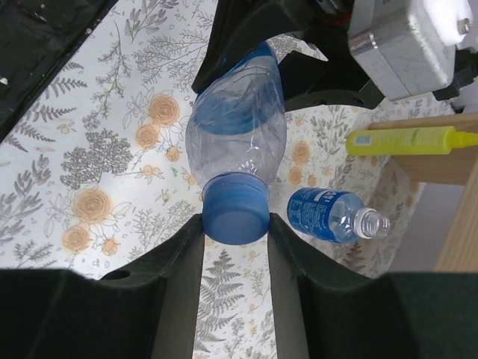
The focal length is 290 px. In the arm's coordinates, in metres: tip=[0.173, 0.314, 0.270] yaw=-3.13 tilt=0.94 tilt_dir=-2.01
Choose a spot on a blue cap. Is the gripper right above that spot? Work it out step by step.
Blue cap: pixel (236, 206)
Spot straight below the gripper: (236, 220)
Offset right in the image ~ -0.008 m
Offset up in the image ~ 0.009 m
Image right, in the arm's axes = (cos(yaw), sin(yaw)) = (cos(-3.13), sin(-3.13)) = (-1.000, -0.012)
Image up, in the arm's axes = (-sin(yaw), cos(yaw)) = (0.012, -1.000)
Move = offset right * image right + offset up * image up = -0.008 * (-1.000, -0.012) + 0.009 * (0.012, -1.000) = (0.008, -0.009) m
Goal = tip + move = (0.173, 0.314) + (0.008, -0.009) = (0.181, 0.305) m
Distance to move = sqrt(0.008**2 + (-0.009)**2) = 0.012 m
Lined up (within 0.02 m)? 0.012 < 0.02, so yes
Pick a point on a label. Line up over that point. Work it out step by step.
Label: pixel (309, 206)
Spot straight below the gripper: (236, 220)
Offset right in the image ~ 0.165 m
Offset up in the image ~ -0.018 m, ignoring height (the point only appears above the landing spot because of the viewpoint)
Image right, in the arm's axes = (cos(yaw), sin(yaw)) = (cos(-3.13), sin(-3.13)) = (-1.000, -0.012)
Image up, in the arm's axes = (-sin(yaw), cos(yaw)) = (0.012, -1.000)
Move = offset right * image right + offset up * image up = 0.165 * (-1.000, -0.012) + (-0.018) * (0.012, -1.000) = (-0.165, 0.016) m
Goal = tip + move = (0.173, 0.314) + (-0.165, 0.016) = (0.008, 0.330) m
Distance to move = sqrt((-0.165)**2 + 0.016**2) = 0.166 m
Already lined up (within 0.02 m)? 0.166 >= 0.02, so no
